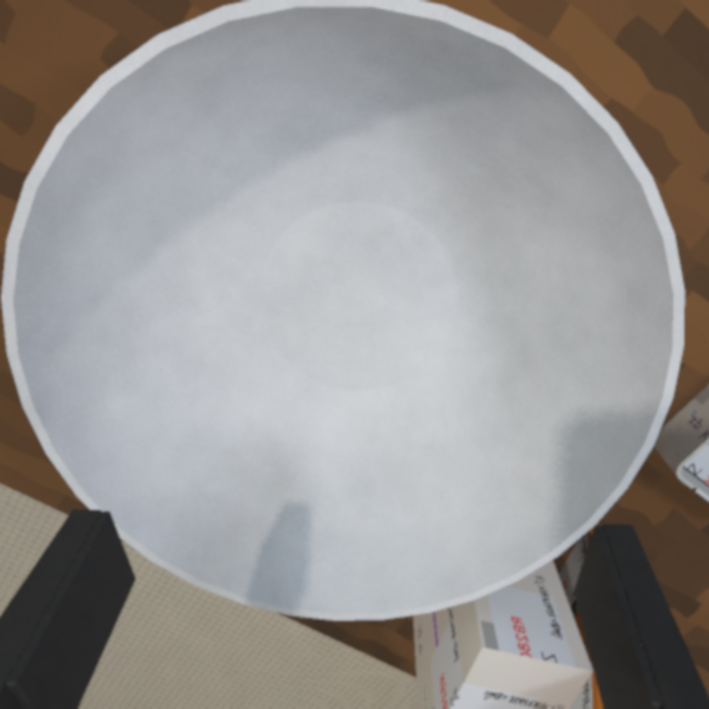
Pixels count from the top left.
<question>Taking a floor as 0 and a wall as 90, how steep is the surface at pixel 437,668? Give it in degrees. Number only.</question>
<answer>90</answer>
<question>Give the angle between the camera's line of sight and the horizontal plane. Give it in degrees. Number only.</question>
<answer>66</answer>
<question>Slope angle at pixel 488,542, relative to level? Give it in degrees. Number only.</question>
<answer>71</answer>
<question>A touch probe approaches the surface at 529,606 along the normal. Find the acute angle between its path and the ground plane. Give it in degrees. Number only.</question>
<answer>0</answer>
